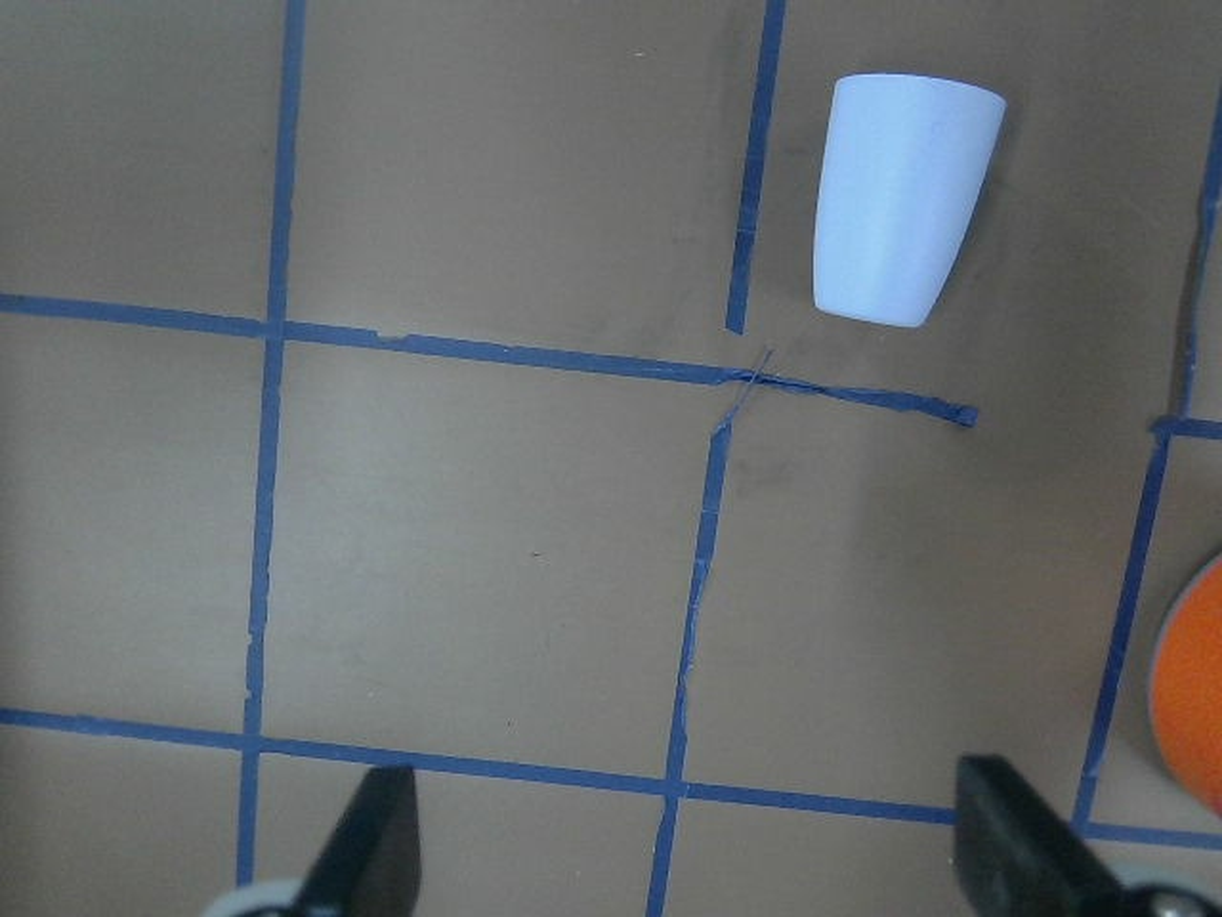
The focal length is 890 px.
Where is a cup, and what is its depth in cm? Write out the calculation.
Position in the image: (909, 138)
Edges: (875, 322), (924, 76)
Apparent span = sqrt((924 - 875)^2 + (322 - 76)^2) = 251 px
Actual span: about 10.8 cm
Depth = focal length * actual span / apparent span = 890 * 10.8 / 251 = 38.3 cm
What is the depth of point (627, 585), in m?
0.492
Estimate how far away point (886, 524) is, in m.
0.485
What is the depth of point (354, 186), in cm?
46.0
